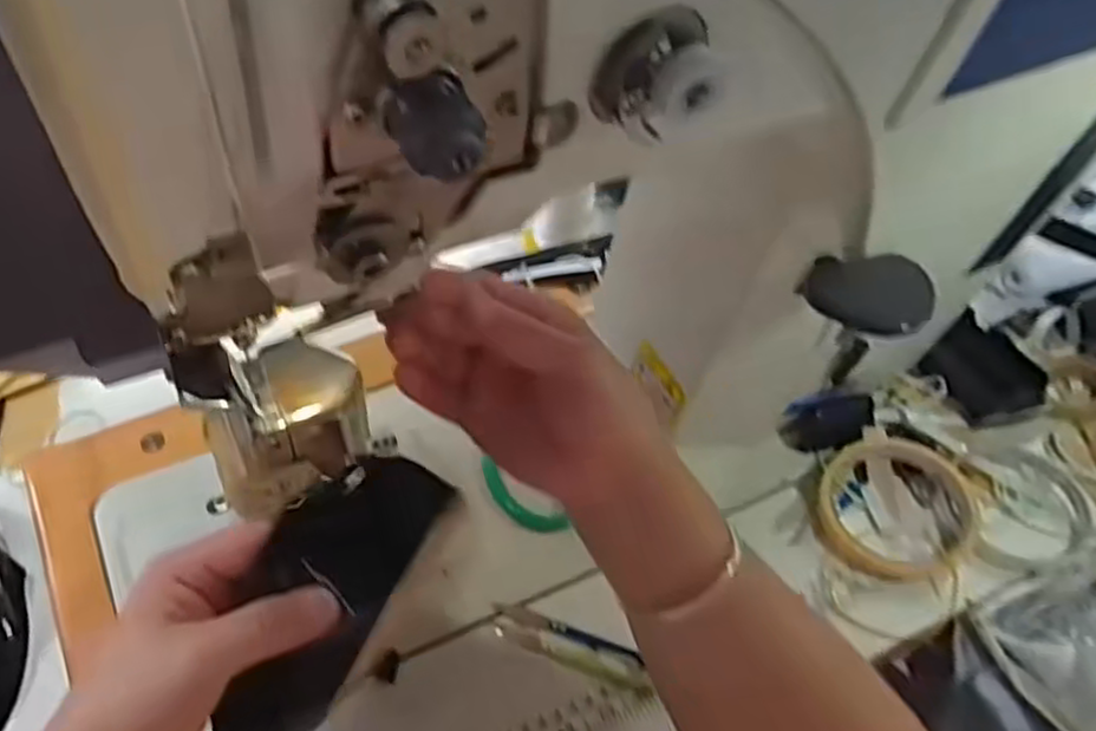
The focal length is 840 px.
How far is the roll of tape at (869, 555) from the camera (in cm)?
53.5
